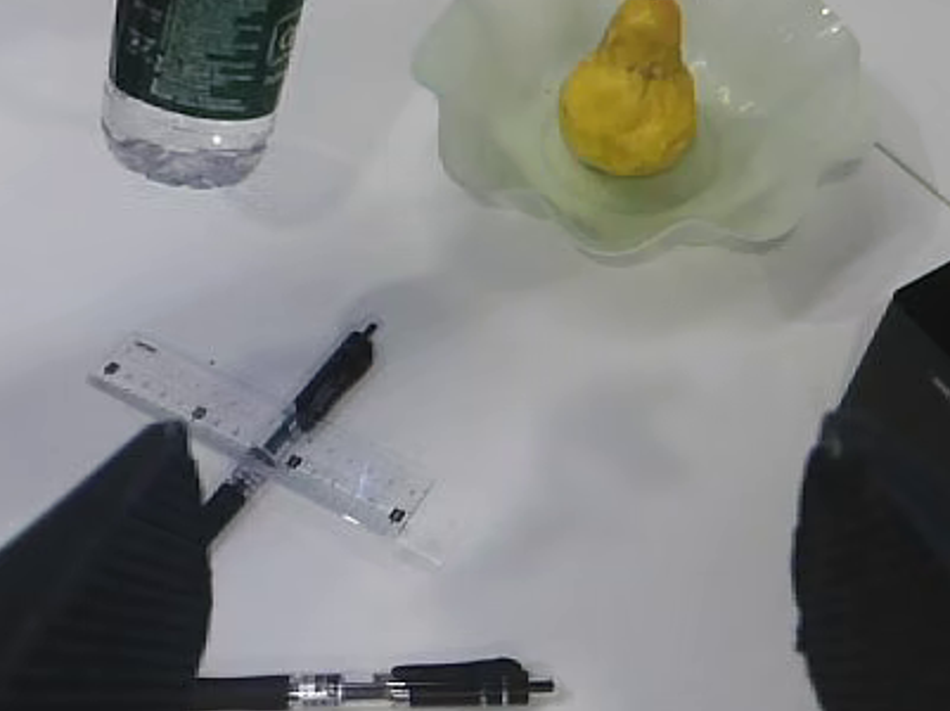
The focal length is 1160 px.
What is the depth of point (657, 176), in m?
0.579
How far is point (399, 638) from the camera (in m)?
0.431
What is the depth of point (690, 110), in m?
0.558
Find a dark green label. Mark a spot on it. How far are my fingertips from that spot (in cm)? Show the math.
Where the fingertips would meet: pixel (495, 449), depth ≈ 12.1 cm
Dark green label: pixel (204, 36), depth ≈ 37.1 cm
Forward = object depth − fingertip depth = 37.1 − 12.1 = 25.0 cm
Right of the fingertips ≈ -9.5 cm
Down from the fingertips ≈ -7.9 cm
Distance = √(forward² + right² + down²) = √(25.0² + (-9.5)² + (-7.9)²) = 27.9 cm
